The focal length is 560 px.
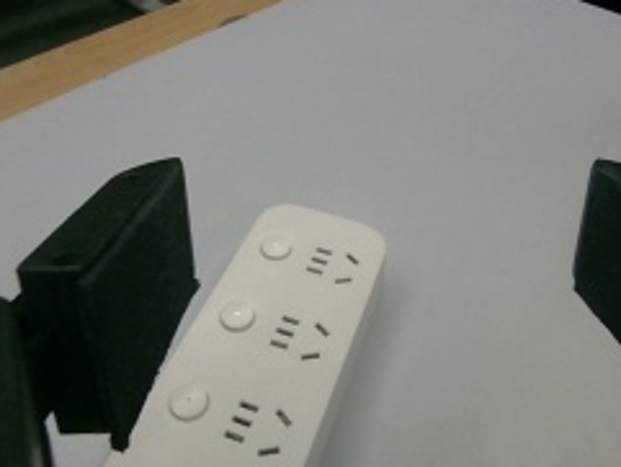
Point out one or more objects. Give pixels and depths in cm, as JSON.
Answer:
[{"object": "strip", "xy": [243, 380], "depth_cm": 22.3}]

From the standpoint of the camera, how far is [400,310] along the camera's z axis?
28.2 cm

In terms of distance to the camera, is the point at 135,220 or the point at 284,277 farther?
the point at 284,277

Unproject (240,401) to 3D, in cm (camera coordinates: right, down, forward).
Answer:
(-2.6, 6.4, 21.7)

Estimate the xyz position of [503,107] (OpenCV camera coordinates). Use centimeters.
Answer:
(14.4, -9.4, 40.4)

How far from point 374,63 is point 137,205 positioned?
390 millimetres

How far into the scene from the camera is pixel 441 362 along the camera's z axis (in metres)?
0.262

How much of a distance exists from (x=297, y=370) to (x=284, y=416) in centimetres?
2.0

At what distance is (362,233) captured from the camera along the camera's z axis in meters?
0.276

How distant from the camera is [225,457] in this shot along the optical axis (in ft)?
0.664

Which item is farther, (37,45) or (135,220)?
(37,45)

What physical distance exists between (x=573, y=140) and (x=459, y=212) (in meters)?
0.117

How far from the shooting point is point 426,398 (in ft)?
0.819

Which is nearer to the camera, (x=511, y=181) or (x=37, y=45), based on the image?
(x=511, y=181)

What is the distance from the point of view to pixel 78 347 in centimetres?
7.6

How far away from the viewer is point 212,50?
1.511ft

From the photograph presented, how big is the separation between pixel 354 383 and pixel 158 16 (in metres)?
0.422

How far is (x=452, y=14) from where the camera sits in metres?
0.509
